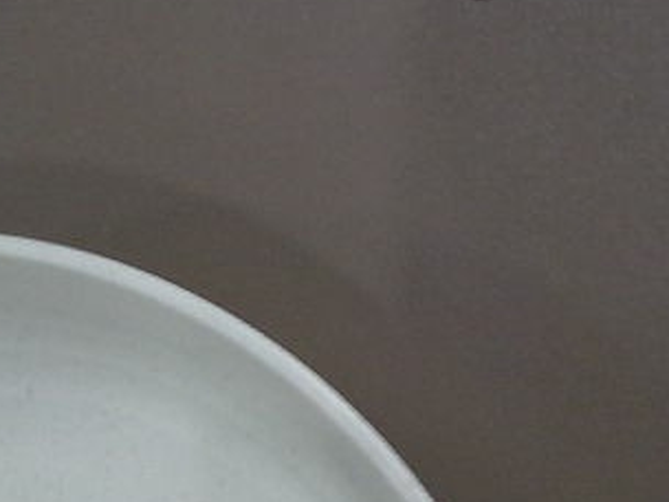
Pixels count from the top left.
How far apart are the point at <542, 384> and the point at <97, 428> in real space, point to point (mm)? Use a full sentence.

The Euclidean distance from the point at <542, 384> to the point at <97, 428> measures 76 millimetres.

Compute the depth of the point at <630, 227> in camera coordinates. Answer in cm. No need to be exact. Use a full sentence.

The distance between the lens and the point at <630, 227> is 16 centimetres.

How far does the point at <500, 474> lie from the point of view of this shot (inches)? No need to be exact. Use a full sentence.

The point at <500, 474> sits 6 inches from the camera.

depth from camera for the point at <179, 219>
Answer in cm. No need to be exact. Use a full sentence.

Seen from the camera, the point at <179, 219> lies at a depth of 18 centimetres.

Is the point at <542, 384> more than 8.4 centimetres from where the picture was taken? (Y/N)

Y

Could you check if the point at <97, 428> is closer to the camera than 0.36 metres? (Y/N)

Y

